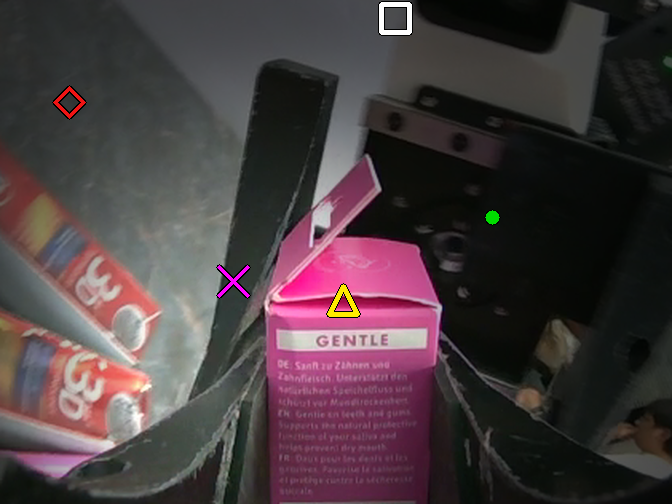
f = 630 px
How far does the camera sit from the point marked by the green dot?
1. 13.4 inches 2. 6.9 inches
2. 6.9 inches
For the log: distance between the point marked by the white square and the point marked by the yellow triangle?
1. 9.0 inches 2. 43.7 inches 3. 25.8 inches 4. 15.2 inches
3. 25.8 inches
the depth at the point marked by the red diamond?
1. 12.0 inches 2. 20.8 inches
2. 20.8 inches
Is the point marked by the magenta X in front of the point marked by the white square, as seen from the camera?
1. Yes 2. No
1. Yes
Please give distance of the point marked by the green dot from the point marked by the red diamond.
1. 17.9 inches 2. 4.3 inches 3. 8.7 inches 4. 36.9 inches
1. 17.9 inches
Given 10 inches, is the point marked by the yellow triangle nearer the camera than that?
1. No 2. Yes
2. Yes
